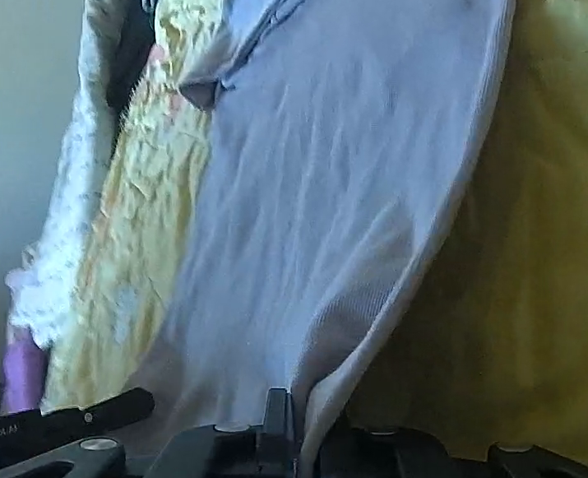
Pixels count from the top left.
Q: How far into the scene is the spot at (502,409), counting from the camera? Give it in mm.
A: 142 mm
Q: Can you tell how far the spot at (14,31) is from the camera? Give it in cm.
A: 207.7 cm
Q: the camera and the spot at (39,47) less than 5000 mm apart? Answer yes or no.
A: Yes
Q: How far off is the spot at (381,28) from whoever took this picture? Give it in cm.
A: 26.3 cm
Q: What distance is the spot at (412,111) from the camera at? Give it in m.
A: 0.217 m
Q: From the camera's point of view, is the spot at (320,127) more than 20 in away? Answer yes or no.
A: No
